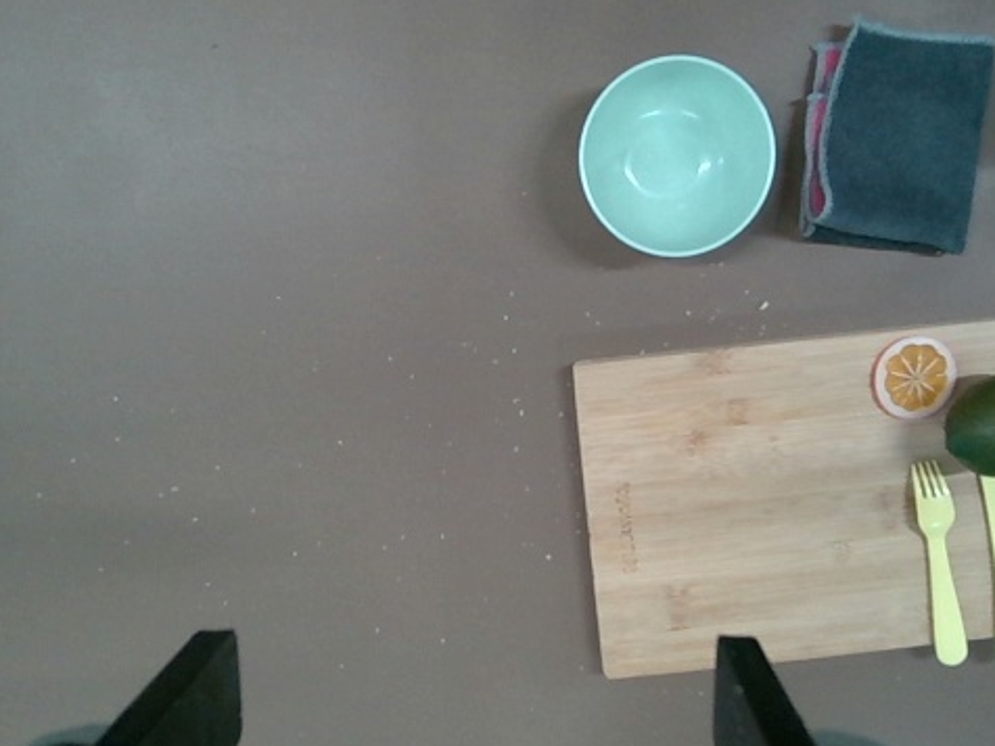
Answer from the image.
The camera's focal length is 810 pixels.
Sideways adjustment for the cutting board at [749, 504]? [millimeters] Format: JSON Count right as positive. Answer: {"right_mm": 164}
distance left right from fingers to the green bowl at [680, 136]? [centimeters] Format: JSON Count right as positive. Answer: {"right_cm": 10.7}
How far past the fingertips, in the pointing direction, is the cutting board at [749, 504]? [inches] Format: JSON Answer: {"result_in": 15.7}
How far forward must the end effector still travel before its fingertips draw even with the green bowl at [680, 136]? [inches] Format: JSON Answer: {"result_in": 15.0}
